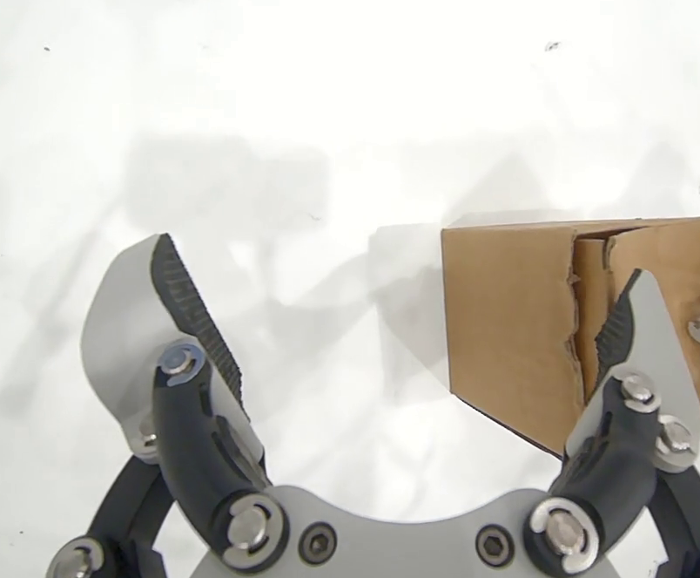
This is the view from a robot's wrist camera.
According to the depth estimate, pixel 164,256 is 0.100 meters from the camera.
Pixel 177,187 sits 0.158 meters from the camera.
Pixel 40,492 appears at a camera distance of 0.156 meters.
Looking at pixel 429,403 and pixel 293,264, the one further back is pixel 429,403.
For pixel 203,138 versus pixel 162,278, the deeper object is pixel 203,138.
